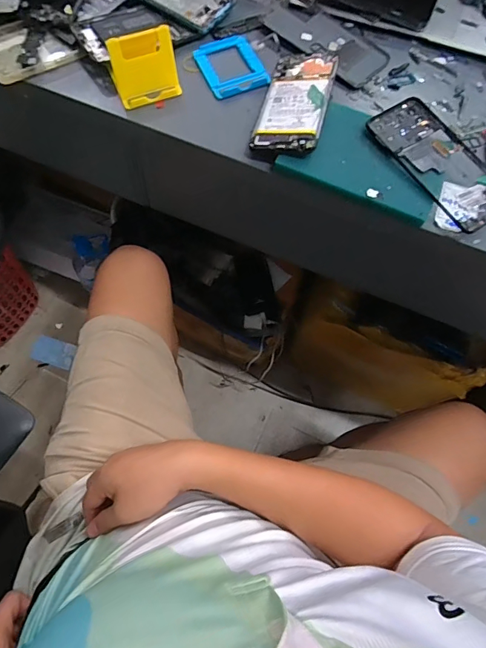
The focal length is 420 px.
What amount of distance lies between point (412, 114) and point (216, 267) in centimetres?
57.0

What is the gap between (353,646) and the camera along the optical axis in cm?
22.1

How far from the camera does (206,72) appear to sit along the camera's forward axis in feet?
1.651

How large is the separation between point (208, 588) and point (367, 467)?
399 mm

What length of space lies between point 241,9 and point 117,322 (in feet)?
1.443

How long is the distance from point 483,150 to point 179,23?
394mm

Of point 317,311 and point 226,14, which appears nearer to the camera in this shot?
point 226,14

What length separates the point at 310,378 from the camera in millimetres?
1128

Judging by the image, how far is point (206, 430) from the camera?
1.067 metres

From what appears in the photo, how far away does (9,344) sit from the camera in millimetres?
1093

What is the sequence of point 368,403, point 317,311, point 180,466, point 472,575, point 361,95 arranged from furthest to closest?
point 368,403 > point 317,311 > point 361,95 > point 180,466 > point 472,575

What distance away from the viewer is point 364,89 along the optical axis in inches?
20.48

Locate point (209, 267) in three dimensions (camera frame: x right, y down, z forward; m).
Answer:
(-0.081, -0.132, 0.979)

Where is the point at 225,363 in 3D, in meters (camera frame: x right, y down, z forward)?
(-0.050, 0.106, 1.121)

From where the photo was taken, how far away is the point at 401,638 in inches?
9.26

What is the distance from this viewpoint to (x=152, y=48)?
46.2 cm

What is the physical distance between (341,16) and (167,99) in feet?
0.844

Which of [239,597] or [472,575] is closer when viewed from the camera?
[239,597]

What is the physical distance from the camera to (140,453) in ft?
1.398

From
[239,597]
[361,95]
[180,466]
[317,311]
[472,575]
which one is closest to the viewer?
[239,597]

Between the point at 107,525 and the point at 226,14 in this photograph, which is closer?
the point at 107,525

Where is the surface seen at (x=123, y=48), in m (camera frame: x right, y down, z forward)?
(-0.131, -0.300, 0.449)

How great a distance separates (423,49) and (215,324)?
58.9 centimetres
